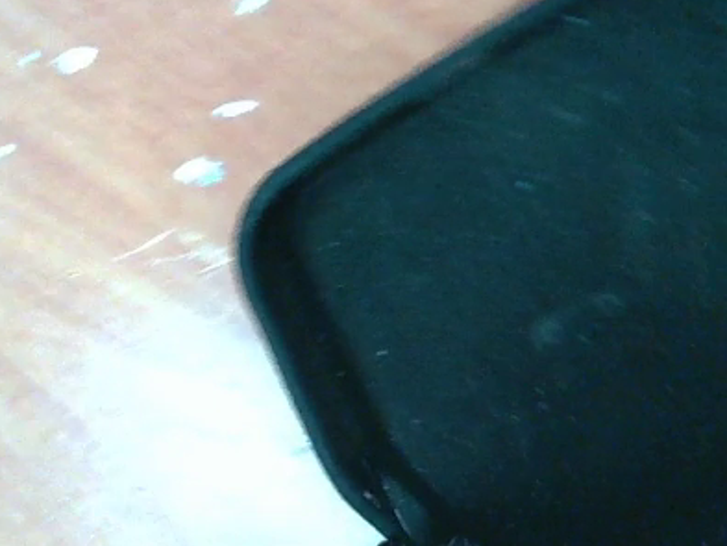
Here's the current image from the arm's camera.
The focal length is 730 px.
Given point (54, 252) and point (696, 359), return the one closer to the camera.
point (696, 359)
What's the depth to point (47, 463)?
roughly 128 millimetres
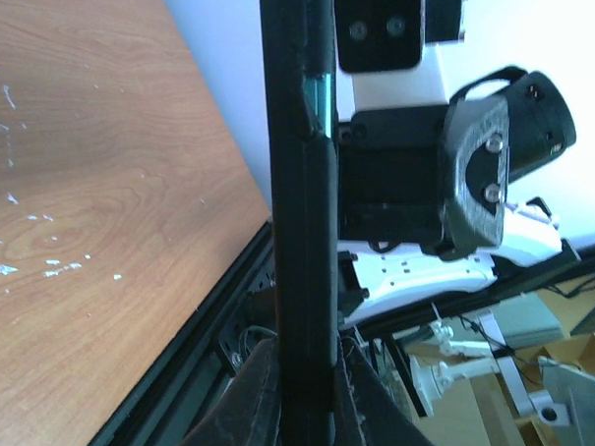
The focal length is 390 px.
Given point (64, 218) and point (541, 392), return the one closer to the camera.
point (64, 218)
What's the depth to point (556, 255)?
roughly 451 millimetres
